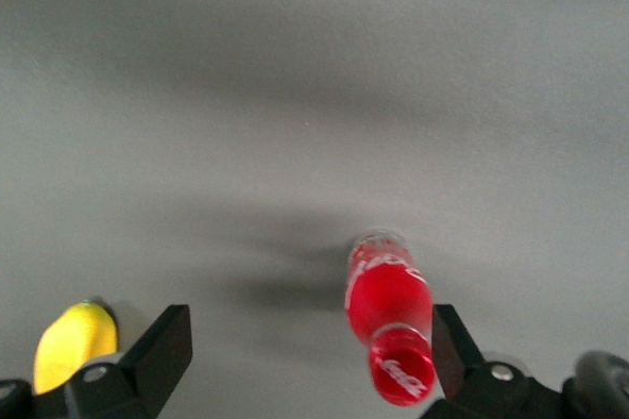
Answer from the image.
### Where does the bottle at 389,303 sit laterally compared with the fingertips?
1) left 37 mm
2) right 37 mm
2

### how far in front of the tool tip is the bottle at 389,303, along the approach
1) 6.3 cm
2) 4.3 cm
2

